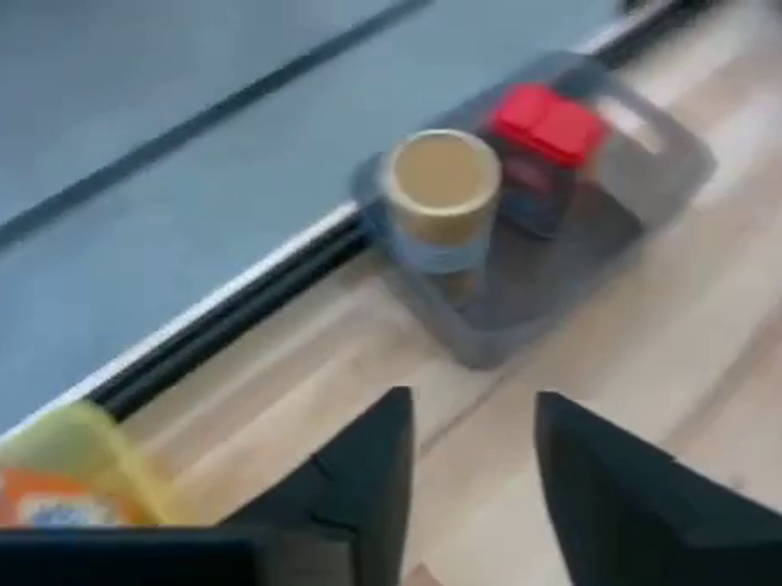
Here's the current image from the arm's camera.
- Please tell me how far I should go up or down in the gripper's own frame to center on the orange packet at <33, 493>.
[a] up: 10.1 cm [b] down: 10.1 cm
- b
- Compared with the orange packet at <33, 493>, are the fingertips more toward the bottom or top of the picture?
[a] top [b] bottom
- a
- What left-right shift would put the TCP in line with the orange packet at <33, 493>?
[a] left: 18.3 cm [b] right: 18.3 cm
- a
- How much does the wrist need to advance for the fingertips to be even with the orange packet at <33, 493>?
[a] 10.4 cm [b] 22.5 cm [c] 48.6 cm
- a
